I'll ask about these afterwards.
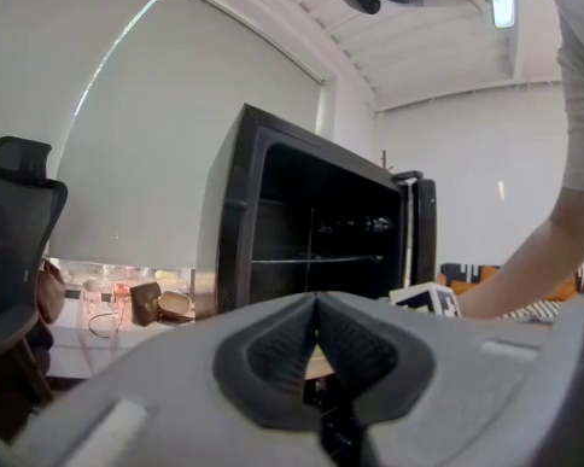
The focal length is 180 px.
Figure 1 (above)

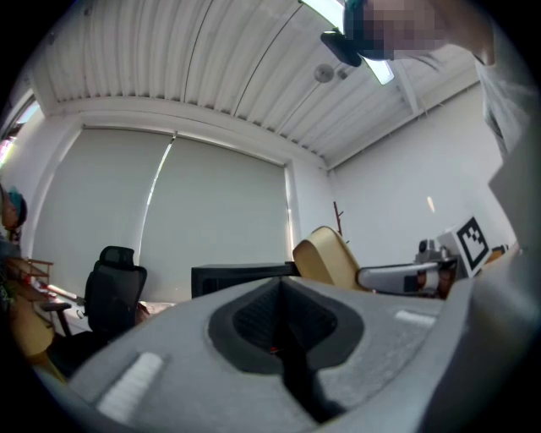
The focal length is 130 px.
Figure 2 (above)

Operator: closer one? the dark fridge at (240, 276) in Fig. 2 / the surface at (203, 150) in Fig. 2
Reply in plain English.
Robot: The closer one is the dark fridge at (240, 276) in Fig. 2.
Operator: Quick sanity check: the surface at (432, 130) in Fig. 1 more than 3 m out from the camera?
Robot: no
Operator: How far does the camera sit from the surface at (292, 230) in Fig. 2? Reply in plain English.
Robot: Close to 1.80 m.
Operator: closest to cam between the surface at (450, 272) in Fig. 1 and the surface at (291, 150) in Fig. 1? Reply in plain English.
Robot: The surface at (291, 150) in Fig. 1 is nearer.
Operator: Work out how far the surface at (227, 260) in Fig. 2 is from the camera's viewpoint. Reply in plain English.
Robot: 1.30 m, roughly.
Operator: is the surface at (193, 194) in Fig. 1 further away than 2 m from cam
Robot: no
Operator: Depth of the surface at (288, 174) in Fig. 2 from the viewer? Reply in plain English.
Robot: 2.09 m from the camera.
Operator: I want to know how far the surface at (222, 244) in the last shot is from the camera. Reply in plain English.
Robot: 1.32 m from the camera.
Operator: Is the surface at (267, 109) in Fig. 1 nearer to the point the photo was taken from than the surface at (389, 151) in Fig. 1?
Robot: yes
